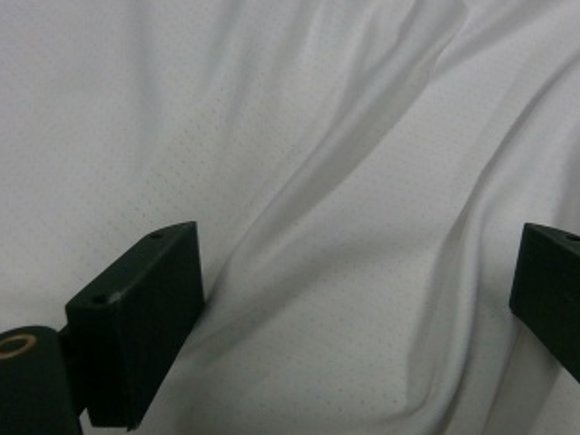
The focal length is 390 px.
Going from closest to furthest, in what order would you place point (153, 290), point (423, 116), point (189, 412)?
point (153, 290), point (189, 412), point (423, 116)

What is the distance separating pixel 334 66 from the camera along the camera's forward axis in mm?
158

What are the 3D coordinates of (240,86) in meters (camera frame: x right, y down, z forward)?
(-0.019, -0.051, 0.156)

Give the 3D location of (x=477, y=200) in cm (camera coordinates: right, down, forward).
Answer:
(6.9, -0.6, 14.0)

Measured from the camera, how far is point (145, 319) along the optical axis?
0.077m

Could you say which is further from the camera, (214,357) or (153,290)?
(214,357)

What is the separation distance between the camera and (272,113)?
154mm

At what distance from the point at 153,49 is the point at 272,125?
5.7cm

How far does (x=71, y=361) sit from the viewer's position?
69mm

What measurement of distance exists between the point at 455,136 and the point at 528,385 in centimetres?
9.1

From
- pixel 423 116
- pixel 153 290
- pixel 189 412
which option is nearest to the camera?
pixel 153 290

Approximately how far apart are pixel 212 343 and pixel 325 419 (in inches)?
1.71

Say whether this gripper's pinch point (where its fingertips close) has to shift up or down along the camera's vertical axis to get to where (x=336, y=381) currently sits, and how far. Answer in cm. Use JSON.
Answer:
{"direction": "down", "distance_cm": 4.5}

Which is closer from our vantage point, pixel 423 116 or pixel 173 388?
pixel 173 388

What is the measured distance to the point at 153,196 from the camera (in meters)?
0.148

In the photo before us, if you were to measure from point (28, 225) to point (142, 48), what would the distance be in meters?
0.079

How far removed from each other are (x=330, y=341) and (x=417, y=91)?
10.2cm

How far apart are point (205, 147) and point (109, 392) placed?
0.098 m

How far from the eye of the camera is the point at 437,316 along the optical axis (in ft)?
0.432

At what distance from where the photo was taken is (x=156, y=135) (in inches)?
6.02

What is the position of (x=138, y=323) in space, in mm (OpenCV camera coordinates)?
(-28, 19, 75)

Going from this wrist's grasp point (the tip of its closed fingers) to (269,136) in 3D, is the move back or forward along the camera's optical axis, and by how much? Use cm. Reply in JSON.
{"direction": "forward", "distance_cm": 4.0}

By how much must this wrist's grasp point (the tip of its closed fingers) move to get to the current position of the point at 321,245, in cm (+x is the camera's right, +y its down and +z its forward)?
(-0.8, 0.2, 2.3)

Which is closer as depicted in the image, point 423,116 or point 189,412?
point 189,412

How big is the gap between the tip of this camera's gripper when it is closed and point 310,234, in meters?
0.026

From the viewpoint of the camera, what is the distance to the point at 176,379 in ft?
0.365

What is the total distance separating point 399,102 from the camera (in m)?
0.153
